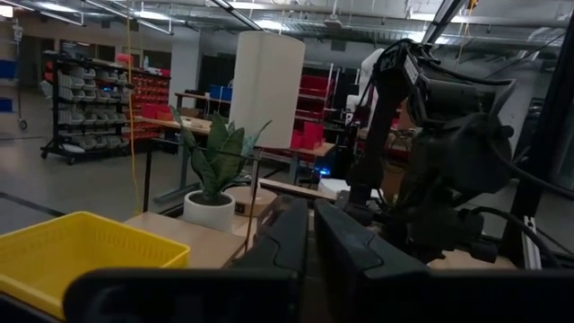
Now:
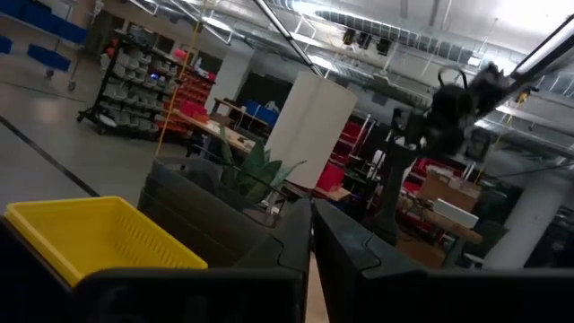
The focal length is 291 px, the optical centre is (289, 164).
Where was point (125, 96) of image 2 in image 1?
[82, 118]
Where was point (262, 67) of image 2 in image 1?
[213, 48]
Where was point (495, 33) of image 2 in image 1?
out of view
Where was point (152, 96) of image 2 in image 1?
[111, 110]
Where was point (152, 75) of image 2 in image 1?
[105, 89]
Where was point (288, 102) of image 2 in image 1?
[237, 70]
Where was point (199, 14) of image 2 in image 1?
[129, 10]
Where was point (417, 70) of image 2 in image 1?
[366, 4]
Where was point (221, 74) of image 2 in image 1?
[173, 67]
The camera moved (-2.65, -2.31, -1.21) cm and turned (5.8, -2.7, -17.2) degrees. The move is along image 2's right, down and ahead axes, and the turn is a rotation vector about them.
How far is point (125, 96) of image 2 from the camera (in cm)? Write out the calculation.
Match in image 1: (82, 118)
Lens distortion: small
With the camera's turn undone = (82, 118) rotated by (-5.8, 2.7, 17.2) degrees = (123, 94)
Shift in x = 123 - 125 = -2 px, too small to triangulate
Depth: about 392.9 cm
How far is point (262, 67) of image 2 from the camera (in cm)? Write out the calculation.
Match in image 1: (213, 48)
Lens distortion: small
With the camera's turn undone = (213, 48) rotated by (-5.8, 2.7, 17.2) degrees = (261, 67)
Shift in x = 261 - 262 = -1 px, too small to triangulate
Depth: about 513.0 cm
